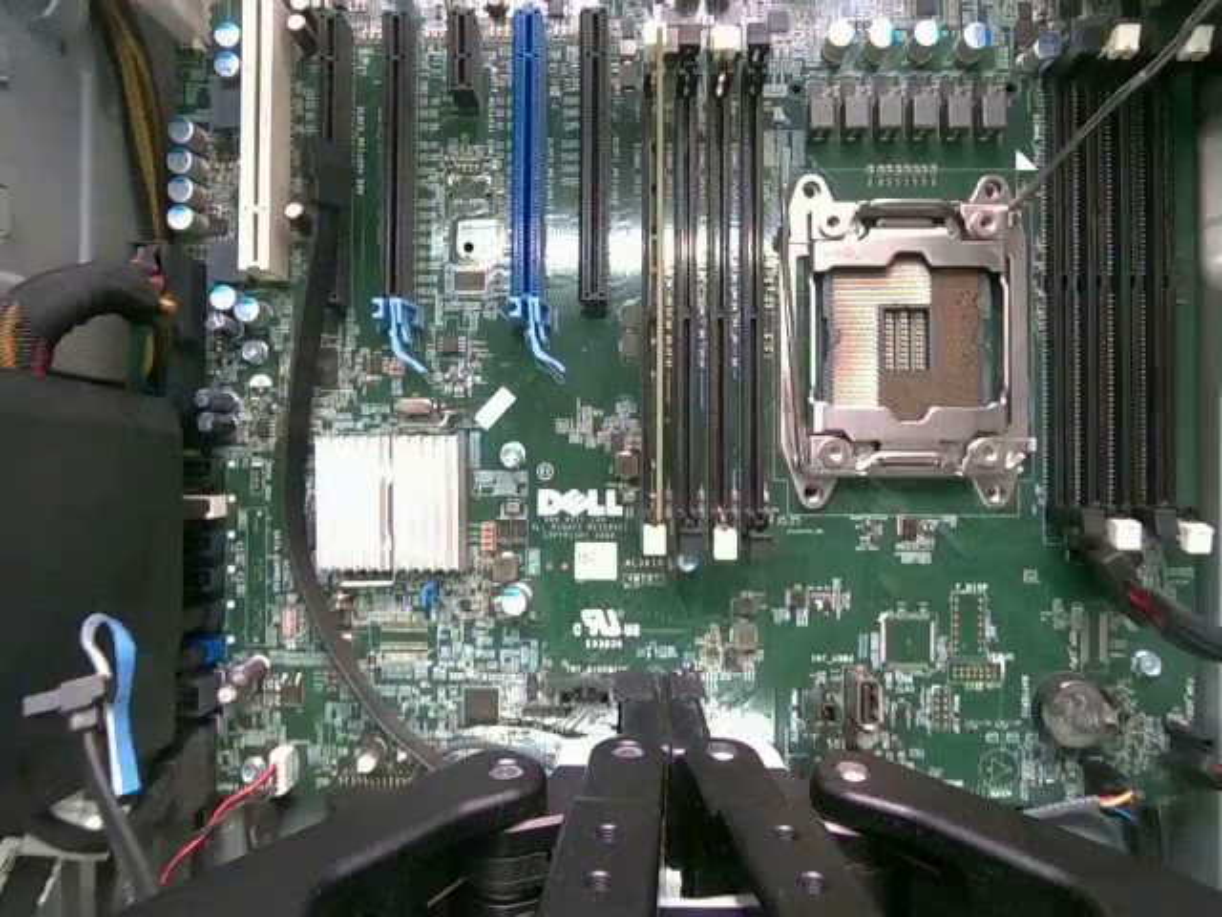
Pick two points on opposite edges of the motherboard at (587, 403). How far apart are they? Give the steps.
Physical size ≈ 30.7 cm
Opposite edges: (197, 403), (1194, 403)
Size in the image = 1194 - 197 = 997 px
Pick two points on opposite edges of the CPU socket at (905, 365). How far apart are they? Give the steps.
Physical size ≈ 8.5 cm
Opposite edges: (905, 477), (907, 198)
Size in the image = sqrt((907 - 905)^2 + (477 - 198)^2) = 279 px
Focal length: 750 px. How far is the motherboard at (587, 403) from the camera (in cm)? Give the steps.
Distance = focal length * physical size / size in the image = 750 * 30.7 / 997 = 23.1 cm
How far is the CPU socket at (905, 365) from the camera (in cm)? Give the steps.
Distance = focal length * physical size / size in the image = 750 * 8.5 / 279 = 22.8 cm
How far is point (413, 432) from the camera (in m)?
0.238
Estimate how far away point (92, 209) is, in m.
0.216
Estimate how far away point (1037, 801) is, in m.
0.232
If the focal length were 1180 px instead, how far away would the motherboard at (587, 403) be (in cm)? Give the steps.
Distance = focal length * physical size / size in the image = 1180 * 30.7 / 997 = 36.3 cm
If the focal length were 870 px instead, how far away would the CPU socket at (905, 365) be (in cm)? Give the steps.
Distance = focal length * physical size / size in the image = 870 * 8.5 / 279 = 26.5 cm
